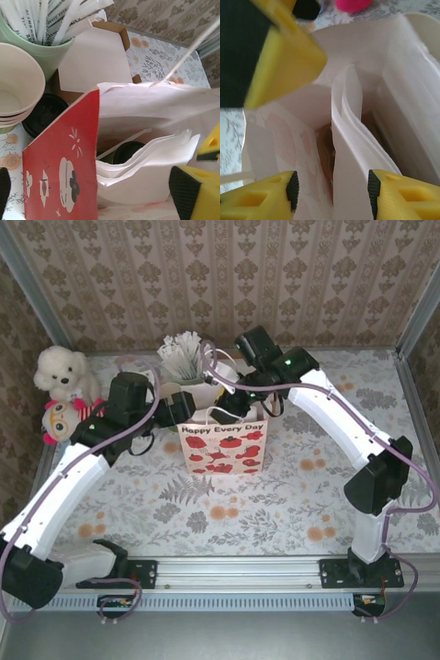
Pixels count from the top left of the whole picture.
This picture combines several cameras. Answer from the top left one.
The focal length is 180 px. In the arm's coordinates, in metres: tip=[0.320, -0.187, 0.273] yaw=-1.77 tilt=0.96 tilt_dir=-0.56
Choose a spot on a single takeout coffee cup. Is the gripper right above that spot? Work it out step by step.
Single takeout coffee cup: pixel (127, 150)
Where the gripper would land: (25, 184)
Error right in the image ~ 0.135 m
Error up in the image ~ 0.048 m
Image right, in the arm's axes = (cos(yaw), sin(yaw)) = (cos(-1.77), sin(-1.77)) = (-0.198, -0.980)
Image up, in the arm's axes = (-sin(yaw), cos(yaw)) = (0.980, -0.198)
Move = error right * image right + error up * image up = 0.135 * (-0.198, -0.980) + 0.048 * (0.980, -0.198) = (0.020, -0.142) m
Target = tip + move = (0.320, -0.187) + (0.020, -0.142) = (0.340, -0.329) m
Length of the move = sqrt(0.020**2 + (-0.142)**2) = 0.143 m
Lined up (within 0.02 m)? 0.143 >= 0.02, so no
